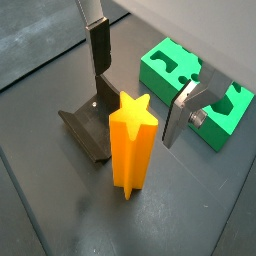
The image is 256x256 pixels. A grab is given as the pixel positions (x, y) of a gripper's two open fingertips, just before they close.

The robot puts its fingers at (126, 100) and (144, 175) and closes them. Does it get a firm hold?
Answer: Yes

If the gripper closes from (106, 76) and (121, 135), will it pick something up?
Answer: No

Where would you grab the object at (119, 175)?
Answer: [[102, 130], [162, 137]]

